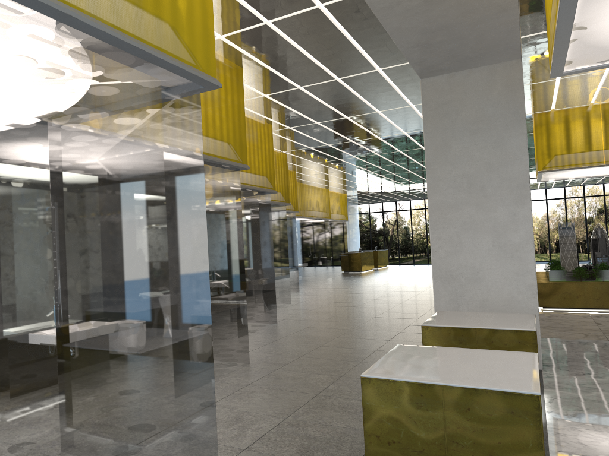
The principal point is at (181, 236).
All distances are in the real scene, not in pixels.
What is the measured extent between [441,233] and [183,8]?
7251mm

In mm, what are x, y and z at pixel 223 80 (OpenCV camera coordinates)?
(811, -2913, 9508)

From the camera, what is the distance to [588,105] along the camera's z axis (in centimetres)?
1442

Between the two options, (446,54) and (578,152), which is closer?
(446,54)

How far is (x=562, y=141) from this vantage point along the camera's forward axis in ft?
48.4

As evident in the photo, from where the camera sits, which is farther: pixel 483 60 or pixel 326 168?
pixel 326 168

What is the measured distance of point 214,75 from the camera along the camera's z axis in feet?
16.0

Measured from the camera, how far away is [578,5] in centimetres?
411

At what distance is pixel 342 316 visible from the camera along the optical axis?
15.9m

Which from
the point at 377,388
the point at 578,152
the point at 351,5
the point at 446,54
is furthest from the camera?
the point at 578,152

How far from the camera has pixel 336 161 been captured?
22462mm

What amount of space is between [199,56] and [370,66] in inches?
279

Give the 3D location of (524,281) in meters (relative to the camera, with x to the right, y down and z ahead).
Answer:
(5.92, 0.79, 8.77)

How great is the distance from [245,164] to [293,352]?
4137 mm

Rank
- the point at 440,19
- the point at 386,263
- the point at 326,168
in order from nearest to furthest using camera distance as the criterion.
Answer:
the point at 440,19 → the point at 326,168 → the point at 386,263

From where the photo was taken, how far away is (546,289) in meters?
15.3

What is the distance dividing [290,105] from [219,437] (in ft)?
30.7

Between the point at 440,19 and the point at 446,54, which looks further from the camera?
the point at 446,54

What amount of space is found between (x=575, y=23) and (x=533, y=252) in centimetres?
539

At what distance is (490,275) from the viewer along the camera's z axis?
906cm

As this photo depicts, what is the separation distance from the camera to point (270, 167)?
14838 mm

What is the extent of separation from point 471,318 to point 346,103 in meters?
7.49

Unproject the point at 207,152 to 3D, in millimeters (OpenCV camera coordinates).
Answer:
(461, -1460, 8869)
